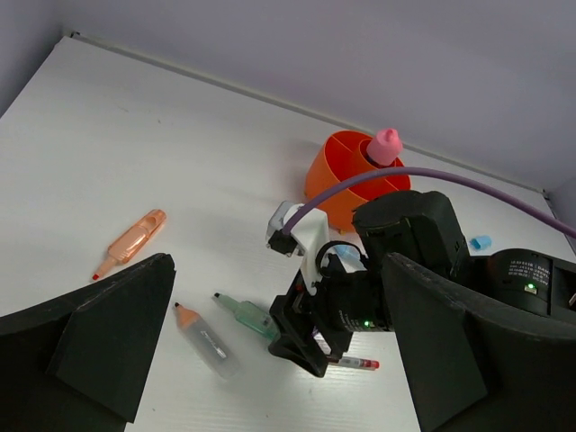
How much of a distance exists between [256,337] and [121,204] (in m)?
0.235

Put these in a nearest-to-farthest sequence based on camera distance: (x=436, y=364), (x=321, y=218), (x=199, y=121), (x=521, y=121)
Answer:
(x=436, y=364) → (x=321, y=218) → (x=199, y=121) → (x=521, y=121)

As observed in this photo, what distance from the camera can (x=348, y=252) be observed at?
0.528 meters

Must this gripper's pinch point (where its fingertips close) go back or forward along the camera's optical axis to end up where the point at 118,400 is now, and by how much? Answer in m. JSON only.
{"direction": "back", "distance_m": 0.046}

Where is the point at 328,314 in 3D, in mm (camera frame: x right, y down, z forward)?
(35, 87, 328)

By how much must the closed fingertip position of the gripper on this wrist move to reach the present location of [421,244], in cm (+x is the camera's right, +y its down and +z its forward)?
(10.1, 0.1, 10.7)

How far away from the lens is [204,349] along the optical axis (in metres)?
0.379

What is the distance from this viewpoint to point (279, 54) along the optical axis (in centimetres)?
65.1

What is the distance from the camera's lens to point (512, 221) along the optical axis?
77.0 cm

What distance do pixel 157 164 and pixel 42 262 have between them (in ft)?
0.635

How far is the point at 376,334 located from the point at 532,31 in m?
0.589

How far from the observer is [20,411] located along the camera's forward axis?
0.070 m

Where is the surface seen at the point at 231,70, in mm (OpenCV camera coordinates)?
(-114, -290, 676)

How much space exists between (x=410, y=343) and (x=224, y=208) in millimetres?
410

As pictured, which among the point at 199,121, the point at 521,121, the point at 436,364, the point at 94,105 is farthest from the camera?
the point at 521,121

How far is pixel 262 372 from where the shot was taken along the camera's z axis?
0.394 metres

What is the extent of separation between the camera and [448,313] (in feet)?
0.292

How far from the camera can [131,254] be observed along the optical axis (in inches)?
15.94

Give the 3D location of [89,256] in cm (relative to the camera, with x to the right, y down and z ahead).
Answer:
(-22.6, 3.9, 39.2)

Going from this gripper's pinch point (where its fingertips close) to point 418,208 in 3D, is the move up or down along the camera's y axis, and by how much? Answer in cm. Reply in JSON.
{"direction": "up", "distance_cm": 2.5}

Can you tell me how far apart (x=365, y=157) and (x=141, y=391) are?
44.1 centimetres

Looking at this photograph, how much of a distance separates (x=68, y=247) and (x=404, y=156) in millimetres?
637

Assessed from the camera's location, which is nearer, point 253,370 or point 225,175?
point 253,370

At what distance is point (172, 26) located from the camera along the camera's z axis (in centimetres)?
61.1

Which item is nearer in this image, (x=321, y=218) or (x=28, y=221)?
(x=321, y=218)

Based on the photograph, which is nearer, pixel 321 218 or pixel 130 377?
pixel 130 377

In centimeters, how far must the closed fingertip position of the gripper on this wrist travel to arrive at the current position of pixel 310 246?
16.0
